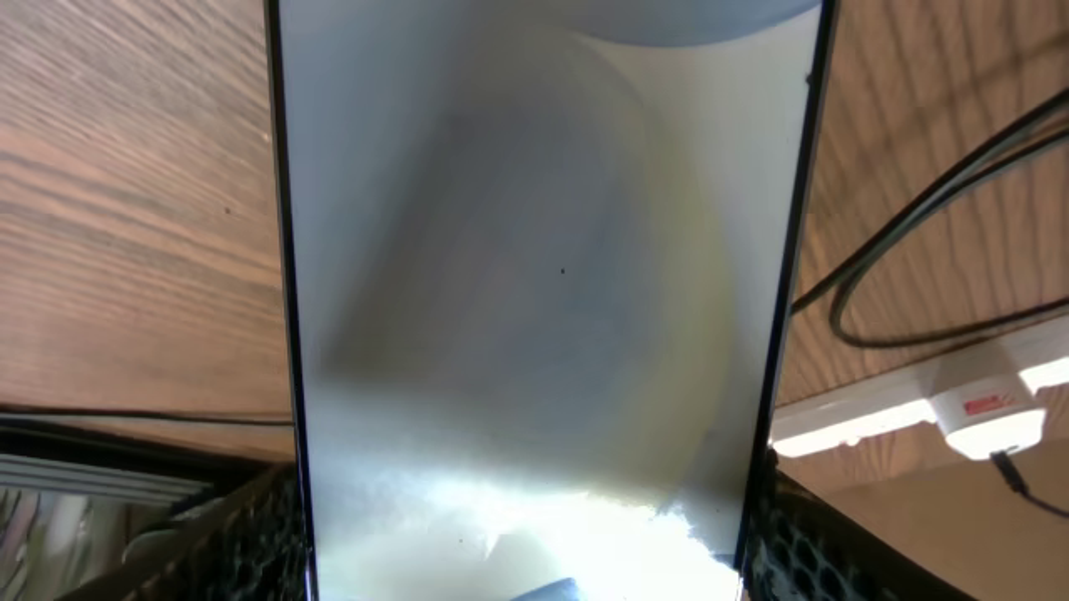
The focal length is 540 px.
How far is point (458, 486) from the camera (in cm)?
8.9
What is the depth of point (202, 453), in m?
0.34
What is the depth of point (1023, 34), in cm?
15.3
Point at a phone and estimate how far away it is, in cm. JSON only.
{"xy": [543, 152], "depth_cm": 7.5}
